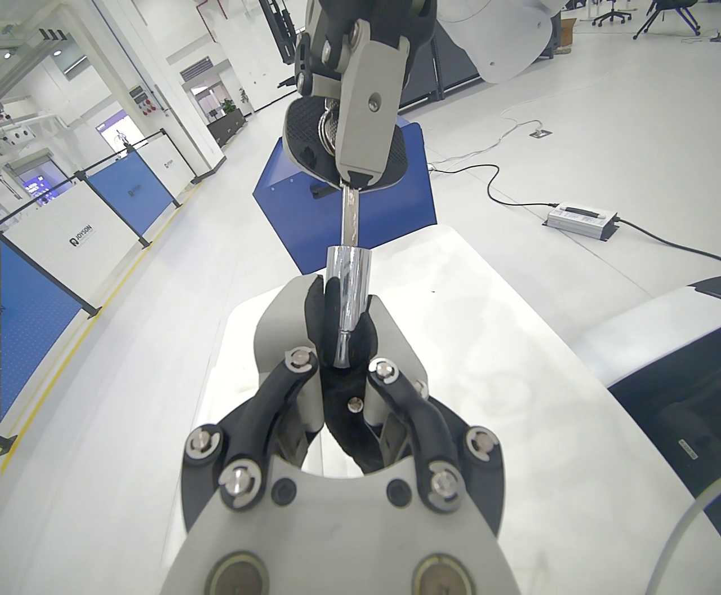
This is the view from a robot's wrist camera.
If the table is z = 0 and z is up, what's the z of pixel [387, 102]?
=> It's 35.1 cm up.
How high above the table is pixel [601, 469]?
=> It's 0.0 cm up.
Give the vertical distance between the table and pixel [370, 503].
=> Its height is 30.0 cm.
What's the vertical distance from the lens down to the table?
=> It's 36.9 cm up.
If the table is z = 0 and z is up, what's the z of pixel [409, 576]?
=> Its height is 29.9 cm.
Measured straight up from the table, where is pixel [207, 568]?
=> It's 31.3 cm up.
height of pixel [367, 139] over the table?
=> Its height is 34.2 cm.
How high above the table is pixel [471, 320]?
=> It's 0.0 cm up.
